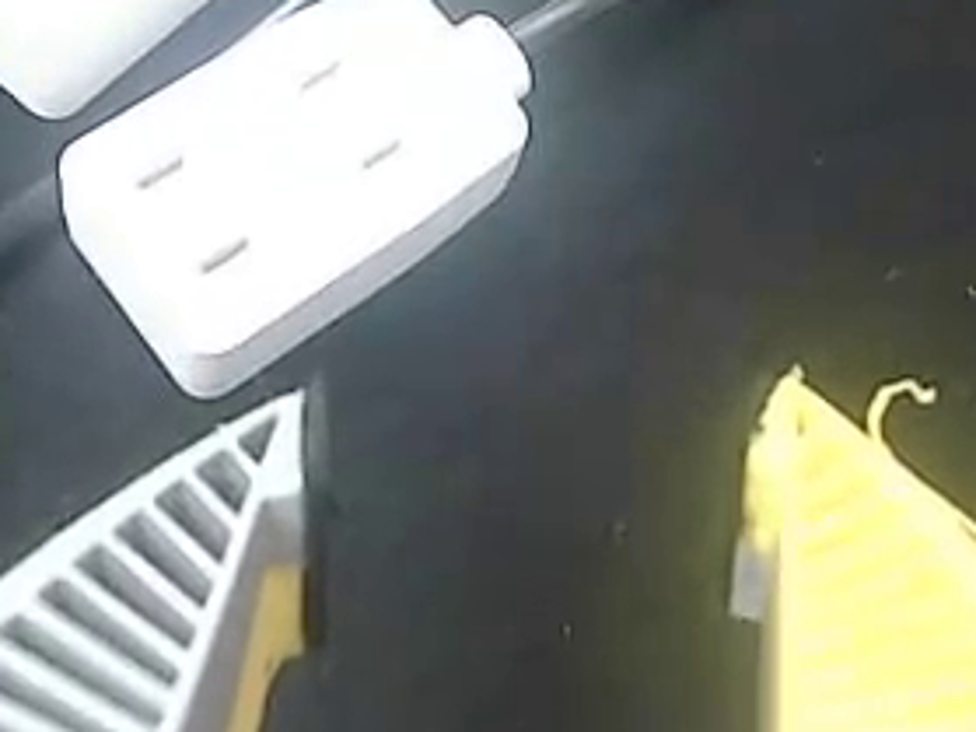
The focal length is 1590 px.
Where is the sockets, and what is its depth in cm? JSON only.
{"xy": [292, 187], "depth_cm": 17.6}
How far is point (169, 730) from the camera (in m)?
0.089
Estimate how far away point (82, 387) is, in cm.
18.1
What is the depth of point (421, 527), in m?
0.182
